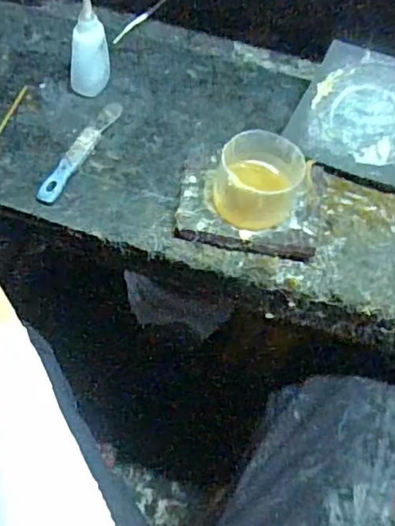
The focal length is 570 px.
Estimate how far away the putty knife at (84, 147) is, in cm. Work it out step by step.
Edge pixels: (116, 103), (40, 203)
Physical size across the view ≈ 11.5 cm
Size in pixels = √((116 - 40)² + (203 - 103)²) = 126 px
Distance from the camera = focal length × physical size / size in pixels = 570 × 11.5 / 126 = 52.0 cm
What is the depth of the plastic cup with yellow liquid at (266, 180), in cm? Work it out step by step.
Edge pixels: (259, 129), (259, 231)
Physical size across the view ≈ 8.3 cm
Size in pixels = 231 - 129 = 102 px
Distance from the camera = focal length × physical size / size in pixels = 570 × 8.3 / 102 = 46.4 cm
